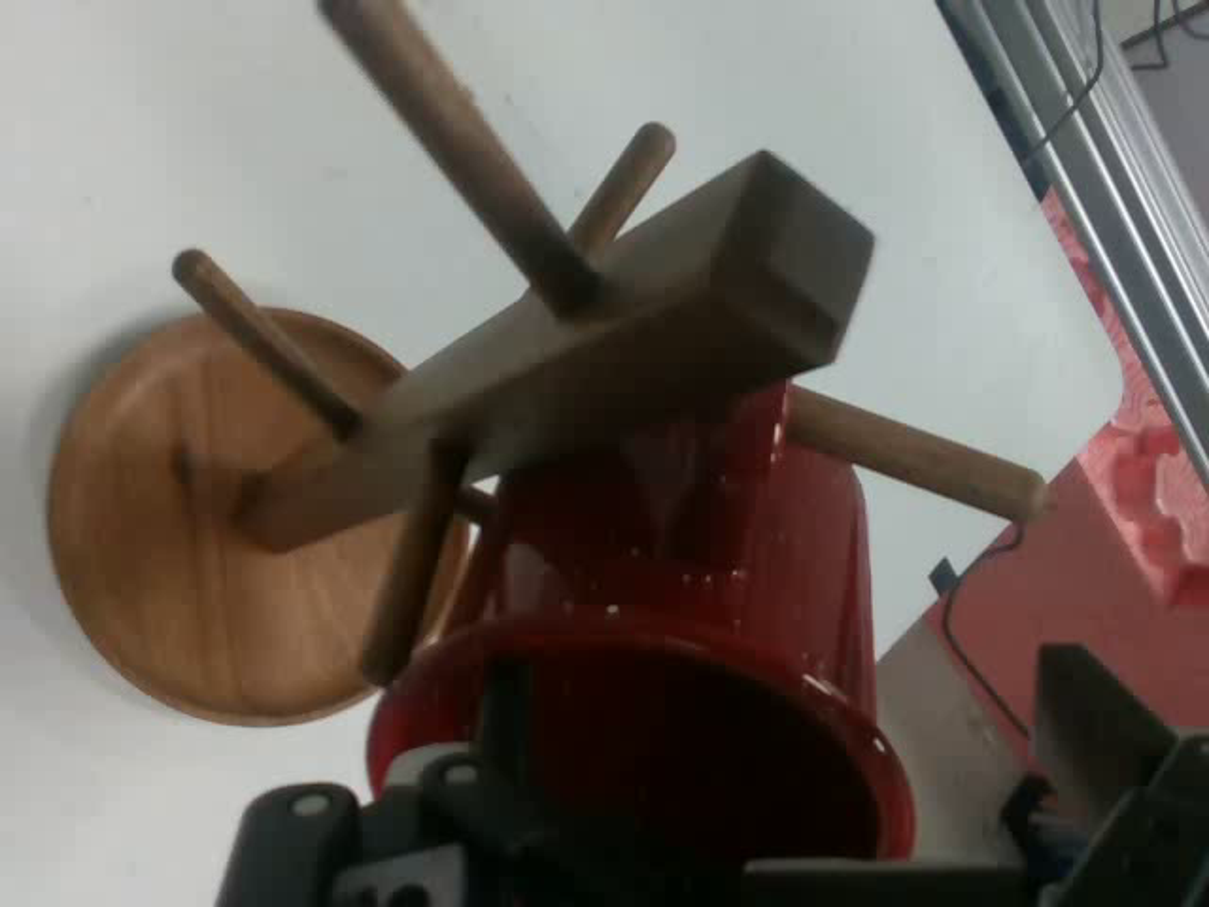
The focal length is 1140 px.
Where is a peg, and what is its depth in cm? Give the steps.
Position in the image: (919, 460)
Edges: (795, 413), (1040, 502)
Apparent size = sqrt((1040 - 795)^2 + (502 - 413)^2) = 261 px
Actual size: about 4.3 cm
Depth = focal length * actual size / apparent size = 1140 * 4.3 / 261 = 18.8 cm
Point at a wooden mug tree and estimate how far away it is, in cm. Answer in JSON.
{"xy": [624, 341], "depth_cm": 16.7}
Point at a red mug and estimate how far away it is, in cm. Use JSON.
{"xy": [735, 547], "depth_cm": 20.4}
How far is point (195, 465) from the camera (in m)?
0.405
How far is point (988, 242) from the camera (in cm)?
65.4
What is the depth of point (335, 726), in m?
0.425
